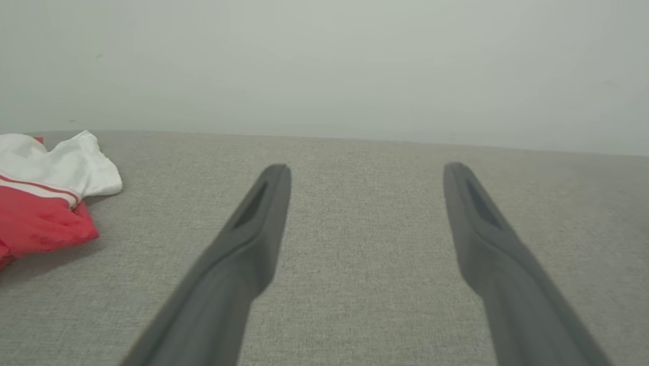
[INFO] distance between pixel [584, 252] and pixel [627, 202] (m): 0.13
[INFO] range to pixel [615, 282] (m): 0.28
[INFO] nearer to lens (pixel [518, 268] / pixel [627, 202]): pixel [518, 268]
[INFO] pixel [503, 298]-to-pixel [584, 252] depth gap (m): 0.25
